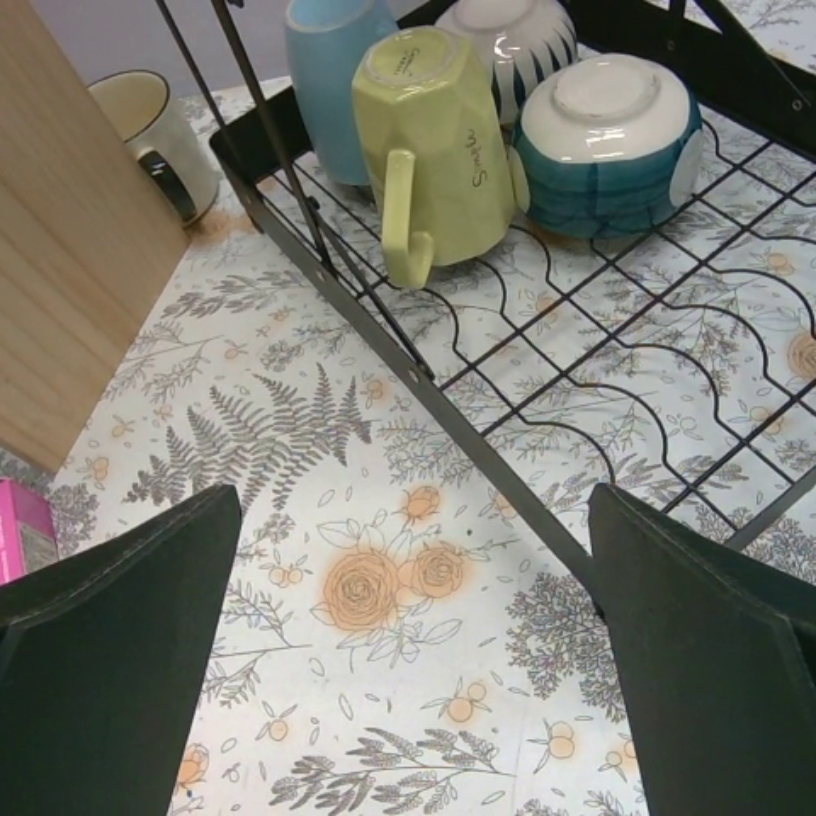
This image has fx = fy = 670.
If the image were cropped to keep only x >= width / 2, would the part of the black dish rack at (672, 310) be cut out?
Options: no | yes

no

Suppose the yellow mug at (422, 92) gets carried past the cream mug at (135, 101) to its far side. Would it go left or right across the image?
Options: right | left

left

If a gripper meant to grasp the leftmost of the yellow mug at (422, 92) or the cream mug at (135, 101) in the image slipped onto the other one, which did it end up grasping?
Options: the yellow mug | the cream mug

the yellow mug

